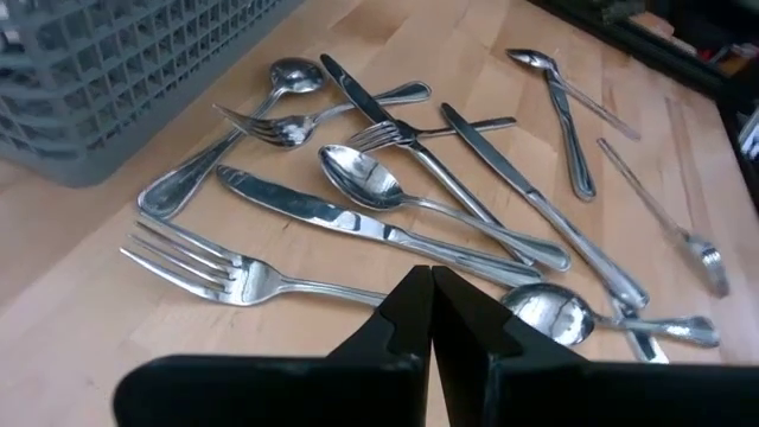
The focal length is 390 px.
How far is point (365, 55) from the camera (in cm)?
33.9
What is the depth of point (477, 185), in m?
0.287
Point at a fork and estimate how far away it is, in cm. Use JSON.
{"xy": [235, 280], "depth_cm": 19.1}
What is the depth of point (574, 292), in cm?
24.3
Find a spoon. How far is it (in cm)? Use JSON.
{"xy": [359, 177], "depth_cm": 23.6}
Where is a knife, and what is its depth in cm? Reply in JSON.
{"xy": [293, 203], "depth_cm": 22.4}
